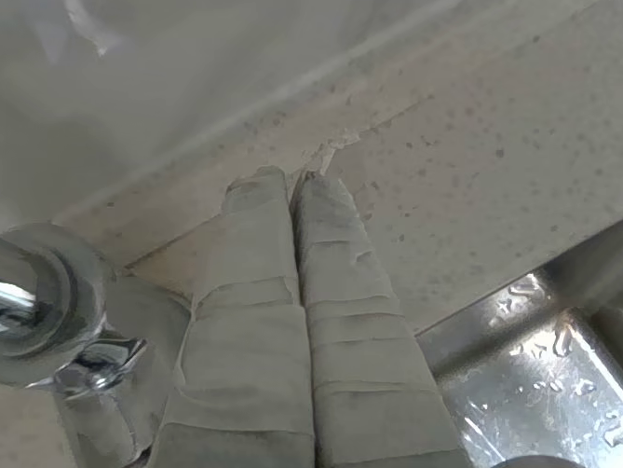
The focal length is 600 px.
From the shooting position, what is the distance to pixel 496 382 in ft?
1.501

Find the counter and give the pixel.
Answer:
[562, 130]

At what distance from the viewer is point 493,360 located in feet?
1.522

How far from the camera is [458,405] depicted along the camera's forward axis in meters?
0.465

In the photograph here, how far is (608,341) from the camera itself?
44.6cm
